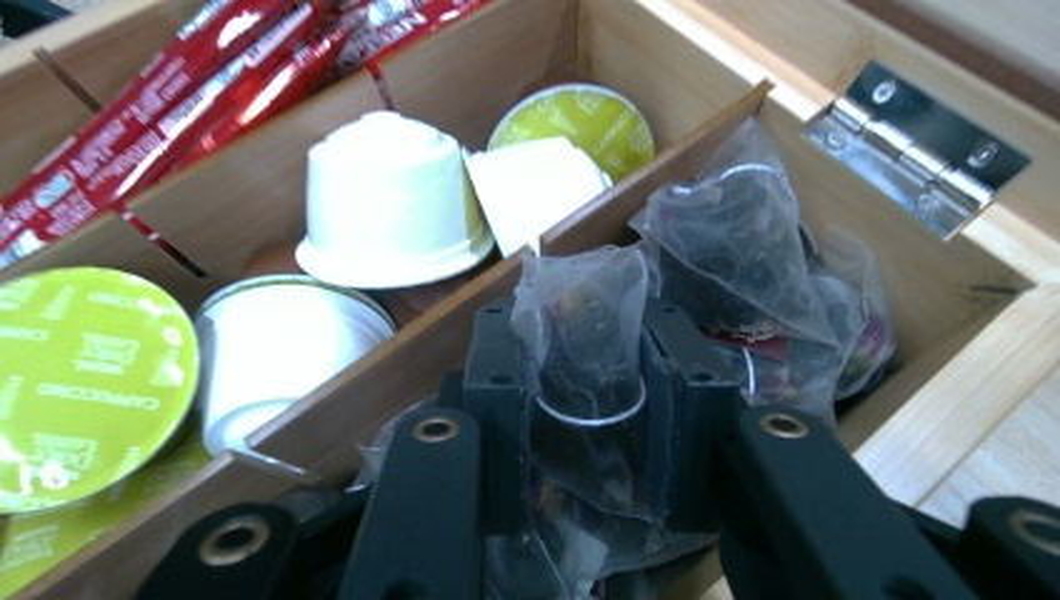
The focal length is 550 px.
**Question:** With x growing to the right, is centre_x minus the box located at [711, 61]'s x greater than zero?
1) no 2) yes
**Answer:** 1

**Question:** When the box located at [711, 61] is dragged toward the photo's centre, which side of it trails, right or left?
1) left 2) right
**Answer:** 2

